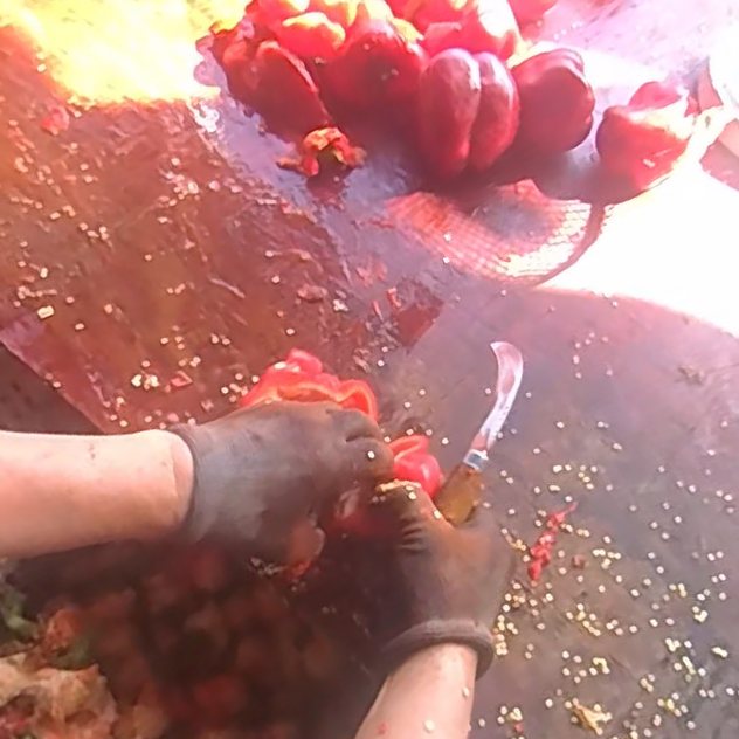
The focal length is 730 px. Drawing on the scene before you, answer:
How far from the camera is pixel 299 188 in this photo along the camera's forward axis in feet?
2.175

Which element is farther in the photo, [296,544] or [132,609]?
[132,609]

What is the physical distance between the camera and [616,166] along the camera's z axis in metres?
0.664

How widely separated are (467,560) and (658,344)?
280 mm

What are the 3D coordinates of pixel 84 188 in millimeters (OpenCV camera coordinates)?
(-254, -161, 651)

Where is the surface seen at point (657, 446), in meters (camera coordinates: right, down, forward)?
(0.217, 0.058, 0.548)

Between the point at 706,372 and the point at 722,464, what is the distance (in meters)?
0.080

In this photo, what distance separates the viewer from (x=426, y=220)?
25.59 inches

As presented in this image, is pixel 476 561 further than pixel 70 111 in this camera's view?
No

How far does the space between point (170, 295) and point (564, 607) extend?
0.388m

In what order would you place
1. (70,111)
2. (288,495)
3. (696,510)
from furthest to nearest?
(70,111), (696,510), (288,495)

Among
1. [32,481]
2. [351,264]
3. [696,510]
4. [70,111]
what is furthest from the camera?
[70,111]

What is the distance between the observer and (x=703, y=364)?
586mm

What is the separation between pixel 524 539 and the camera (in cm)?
51.2

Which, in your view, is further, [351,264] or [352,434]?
[351,264]

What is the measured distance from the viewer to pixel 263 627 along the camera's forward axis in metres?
0.638

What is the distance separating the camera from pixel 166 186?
655mm

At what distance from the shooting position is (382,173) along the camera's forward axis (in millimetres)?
683

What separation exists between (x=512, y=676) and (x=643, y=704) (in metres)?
0.084

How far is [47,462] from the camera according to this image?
0.369m

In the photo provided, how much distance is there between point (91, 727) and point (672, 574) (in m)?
0.464

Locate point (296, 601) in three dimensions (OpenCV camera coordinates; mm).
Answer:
(-49, 155, 486)

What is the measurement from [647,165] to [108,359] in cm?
48.6
